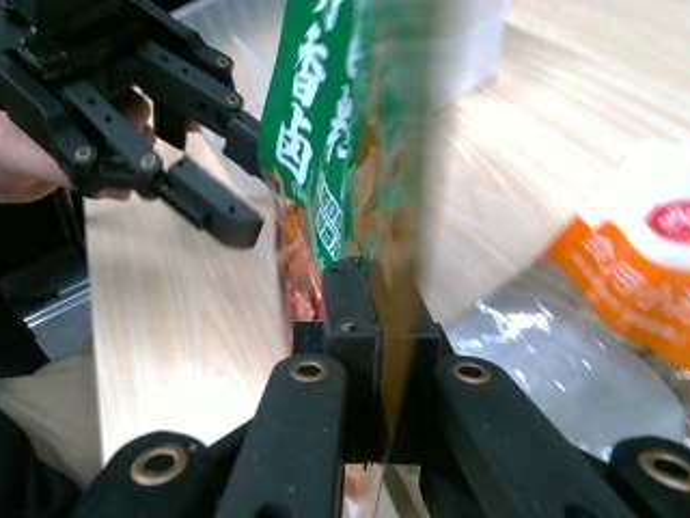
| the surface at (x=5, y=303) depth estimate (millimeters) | 484 |
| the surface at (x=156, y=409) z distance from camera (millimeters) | 238 |
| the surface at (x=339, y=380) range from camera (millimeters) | 68 |
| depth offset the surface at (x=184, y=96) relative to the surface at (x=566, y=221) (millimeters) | -52 |
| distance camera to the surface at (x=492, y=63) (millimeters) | 343 |
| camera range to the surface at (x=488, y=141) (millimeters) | 316 |
